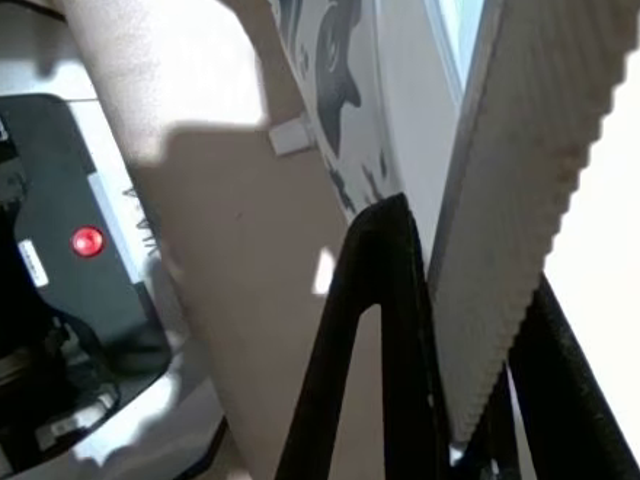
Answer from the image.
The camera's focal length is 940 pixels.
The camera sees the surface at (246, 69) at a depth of 32 cm.
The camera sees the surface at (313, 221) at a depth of 32 cm.
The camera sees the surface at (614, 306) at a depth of 33 cm.
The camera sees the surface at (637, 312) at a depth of 33 cm.
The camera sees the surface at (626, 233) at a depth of 33 cm.
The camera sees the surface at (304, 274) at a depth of 32 cm.
